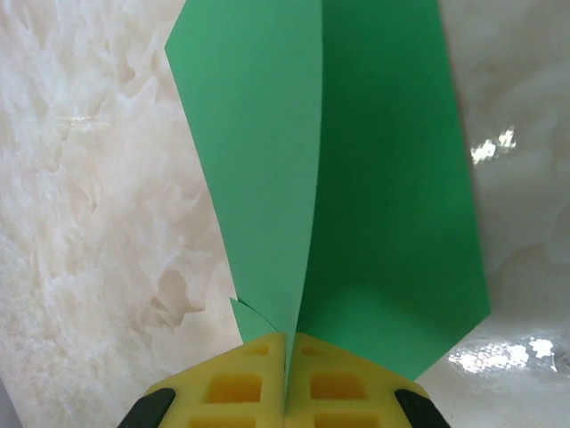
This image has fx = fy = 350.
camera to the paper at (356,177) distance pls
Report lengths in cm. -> I'd estimate 10.1 cm.
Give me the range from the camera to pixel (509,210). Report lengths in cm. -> The camera is 8.5 cm from pixel (509,210).
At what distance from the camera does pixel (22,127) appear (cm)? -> I'd estimate 23.6 cm.
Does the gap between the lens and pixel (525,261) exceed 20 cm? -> No.
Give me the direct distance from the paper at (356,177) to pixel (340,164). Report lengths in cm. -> Straight line: 0.6 cm.
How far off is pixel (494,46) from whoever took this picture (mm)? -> About 79 mm.
